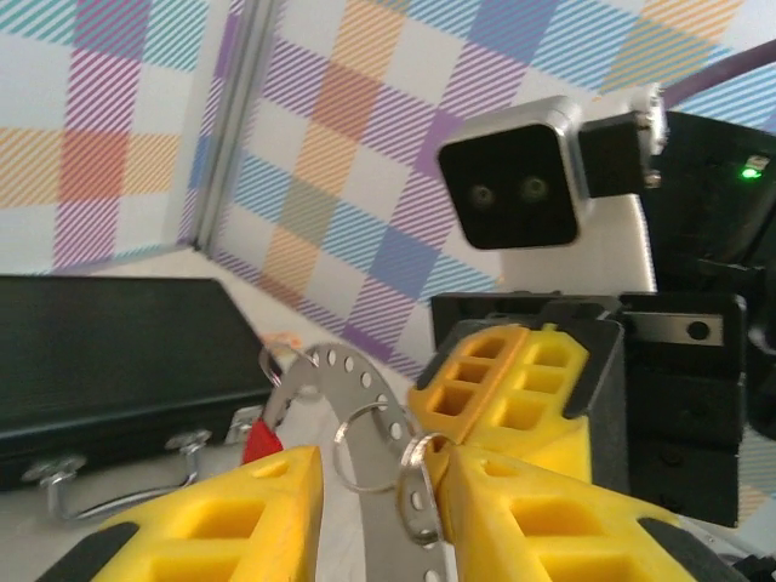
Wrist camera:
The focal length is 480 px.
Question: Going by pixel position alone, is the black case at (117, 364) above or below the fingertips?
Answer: Above.

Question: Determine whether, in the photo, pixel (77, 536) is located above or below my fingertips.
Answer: Below.

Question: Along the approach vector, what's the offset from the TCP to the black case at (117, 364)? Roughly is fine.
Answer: 26 centimeters.

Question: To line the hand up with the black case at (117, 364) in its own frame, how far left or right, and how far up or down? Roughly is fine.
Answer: Left 22 centimeters / down 15 centimeters.

